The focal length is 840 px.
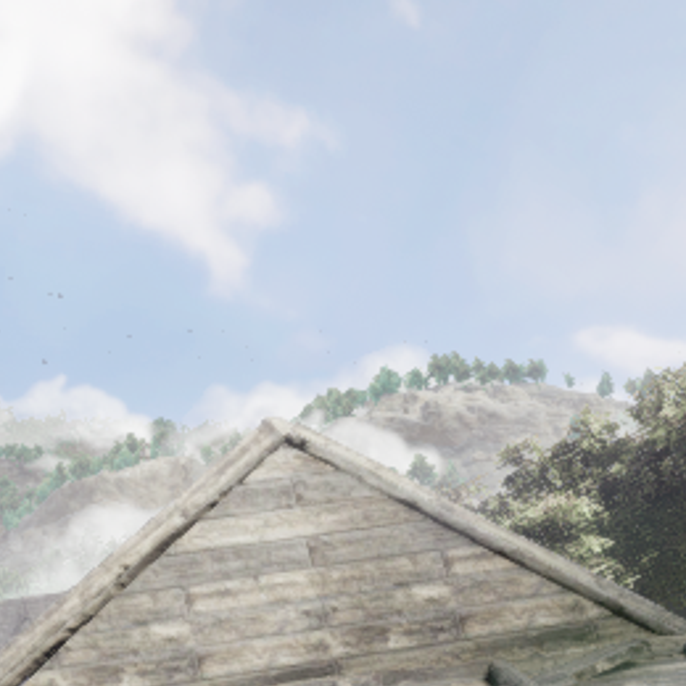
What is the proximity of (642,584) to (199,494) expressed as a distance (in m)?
17.2

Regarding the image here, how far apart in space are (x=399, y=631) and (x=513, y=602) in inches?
53.8

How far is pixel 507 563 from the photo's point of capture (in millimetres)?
9753

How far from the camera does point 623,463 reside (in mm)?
22831

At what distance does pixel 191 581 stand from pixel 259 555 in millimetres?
829

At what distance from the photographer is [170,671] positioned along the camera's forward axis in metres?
9.21

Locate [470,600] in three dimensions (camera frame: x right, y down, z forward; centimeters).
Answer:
(149, 306, 960)

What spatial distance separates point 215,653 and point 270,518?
1.61 metres

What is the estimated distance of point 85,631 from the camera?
30.6ft

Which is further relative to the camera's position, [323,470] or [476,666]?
[323,470]

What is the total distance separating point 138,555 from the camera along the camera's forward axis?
9.50 m

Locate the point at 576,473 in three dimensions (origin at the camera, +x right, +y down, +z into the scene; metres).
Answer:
(6.17, 3.63, 21.99)

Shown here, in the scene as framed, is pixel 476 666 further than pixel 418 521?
No

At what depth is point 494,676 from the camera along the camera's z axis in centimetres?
886

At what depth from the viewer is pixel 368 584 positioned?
9611 millimetres

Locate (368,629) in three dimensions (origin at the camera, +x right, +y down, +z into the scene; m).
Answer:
(0.29, 3.34, 9.44)

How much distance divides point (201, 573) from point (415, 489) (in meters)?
2.68

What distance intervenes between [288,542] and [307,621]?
0.92 metres

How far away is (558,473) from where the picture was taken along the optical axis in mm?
21762

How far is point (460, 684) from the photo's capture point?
9.06 meters
